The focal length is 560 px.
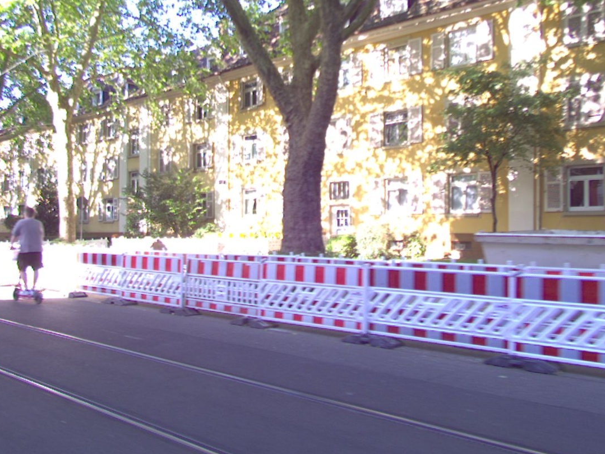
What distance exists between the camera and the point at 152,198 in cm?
3028

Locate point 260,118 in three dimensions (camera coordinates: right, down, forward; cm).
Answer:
(-228, -565, 2980)

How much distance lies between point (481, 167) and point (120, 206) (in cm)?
2580

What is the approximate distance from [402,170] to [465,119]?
239 inches

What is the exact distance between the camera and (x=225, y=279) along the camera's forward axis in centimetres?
987

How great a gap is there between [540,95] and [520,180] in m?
4.30

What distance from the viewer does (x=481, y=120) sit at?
799 inches

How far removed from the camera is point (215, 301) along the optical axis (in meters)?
12.1

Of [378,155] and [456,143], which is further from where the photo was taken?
[378,155]

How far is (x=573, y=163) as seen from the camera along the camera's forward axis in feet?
65.8

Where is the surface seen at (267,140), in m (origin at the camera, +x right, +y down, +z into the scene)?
(-1.90, -4.45, 29.54)

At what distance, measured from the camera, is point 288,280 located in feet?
29.0

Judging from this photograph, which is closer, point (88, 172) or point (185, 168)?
point (185, 168)

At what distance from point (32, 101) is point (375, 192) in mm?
23506

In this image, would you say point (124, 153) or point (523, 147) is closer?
point (523, 147)

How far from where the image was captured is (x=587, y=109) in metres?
19.8

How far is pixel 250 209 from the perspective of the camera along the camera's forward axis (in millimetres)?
30474

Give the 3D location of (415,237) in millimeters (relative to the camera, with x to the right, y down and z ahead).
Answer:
(4616, 400, 23251)

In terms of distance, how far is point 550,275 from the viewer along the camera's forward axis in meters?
7.25

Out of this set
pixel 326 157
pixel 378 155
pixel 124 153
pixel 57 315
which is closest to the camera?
pixel 57 315

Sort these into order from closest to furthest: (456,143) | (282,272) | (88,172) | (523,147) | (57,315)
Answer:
(282,272)
(57,315)
(523,147)
(456,143)
(88,172)

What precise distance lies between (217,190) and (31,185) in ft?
80.5

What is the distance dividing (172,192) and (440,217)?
15.1m
